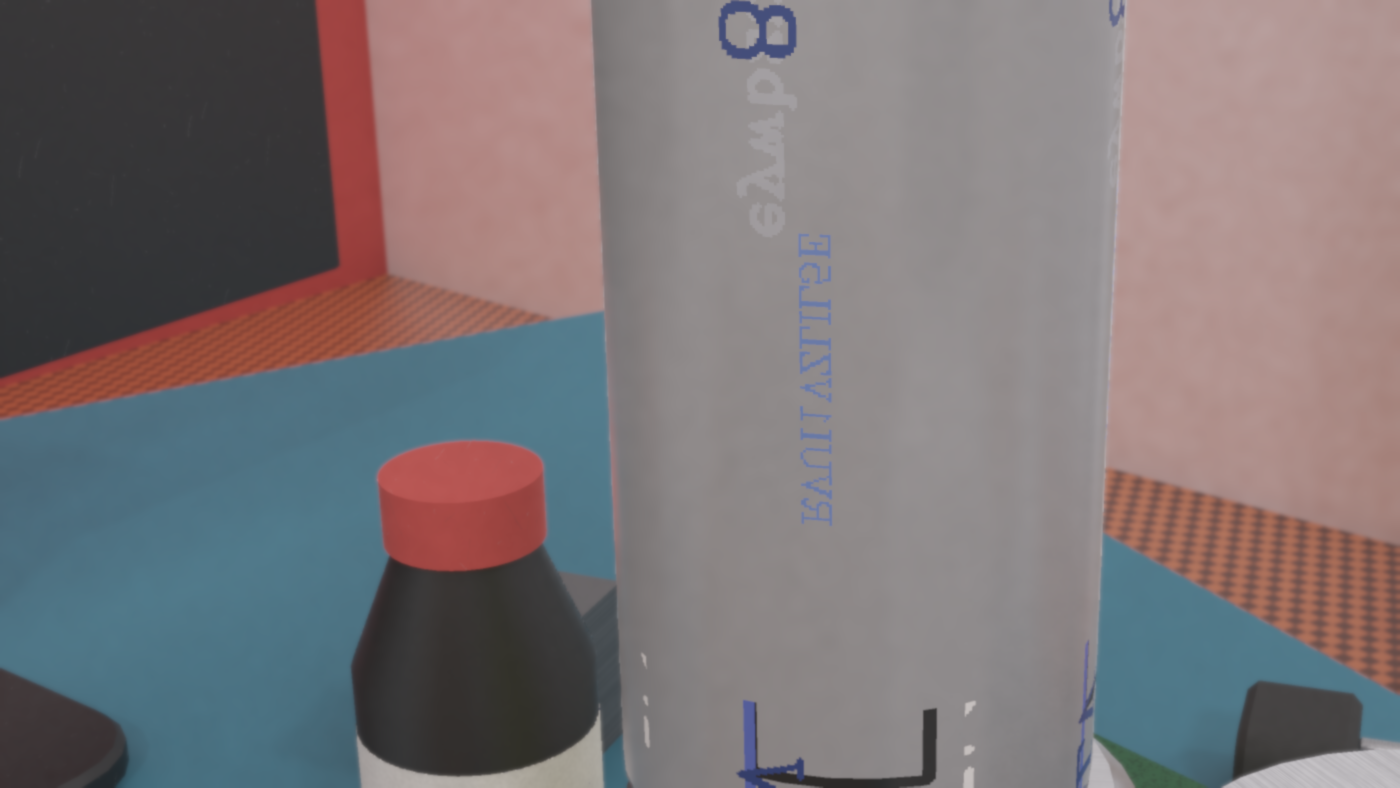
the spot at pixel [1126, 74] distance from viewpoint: 2.94m
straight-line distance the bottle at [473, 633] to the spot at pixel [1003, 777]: 0.13m
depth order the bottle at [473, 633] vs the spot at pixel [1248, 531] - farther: the spot at pixel [1248, 531]
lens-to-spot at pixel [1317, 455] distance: 2.90m
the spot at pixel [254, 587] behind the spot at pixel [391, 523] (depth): 0.25m
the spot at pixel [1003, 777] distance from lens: 0.26m
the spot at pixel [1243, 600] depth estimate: 2.70m
